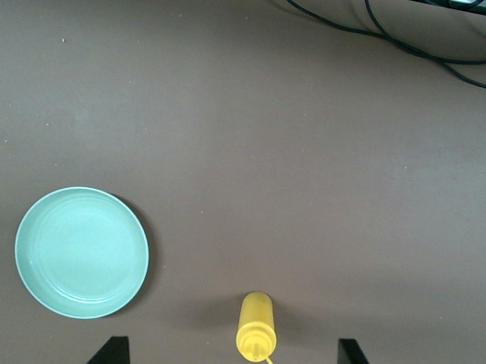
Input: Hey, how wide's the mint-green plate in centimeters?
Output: 19.7 centimeters
